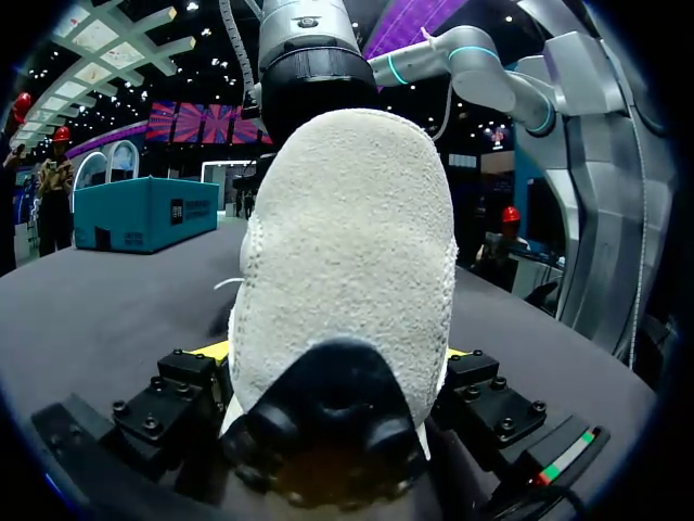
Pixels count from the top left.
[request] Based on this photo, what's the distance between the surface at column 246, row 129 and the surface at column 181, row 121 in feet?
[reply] 5.8
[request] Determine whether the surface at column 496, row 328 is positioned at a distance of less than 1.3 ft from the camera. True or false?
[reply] true
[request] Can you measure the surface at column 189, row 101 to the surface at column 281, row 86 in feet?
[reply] 20.9
